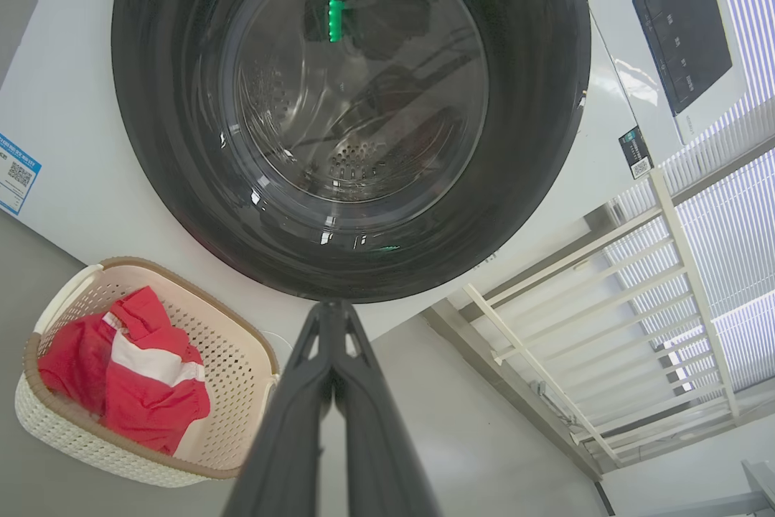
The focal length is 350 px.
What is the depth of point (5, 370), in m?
0.370
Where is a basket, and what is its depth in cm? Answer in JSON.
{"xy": [242, 378], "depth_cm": 51.4}
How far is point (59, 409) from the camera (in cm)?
28.6
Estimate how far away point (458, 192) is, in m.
0.402
